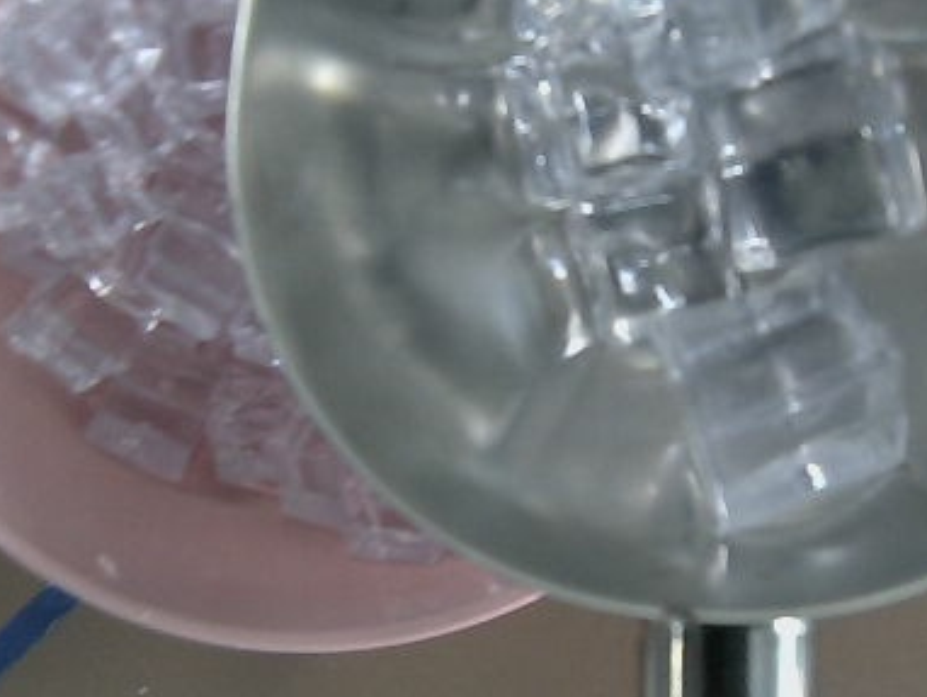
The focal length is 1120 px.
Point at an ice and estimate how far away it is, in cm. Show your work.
Pixel: (785, 372)
Edges: (688, 430), (901, 361)
Size in the image = √((901 - 688)² + (430 - 361)²) = 224 px
Physical size ≈ 2.5 cm
Distance = focal length · physical size / size in the image = 1120 · 2.5 / 224 = 12.5 cm
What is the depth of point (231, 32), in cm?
23.4
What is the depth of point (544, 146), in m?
0.162
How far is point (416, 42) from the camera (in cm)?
16.6
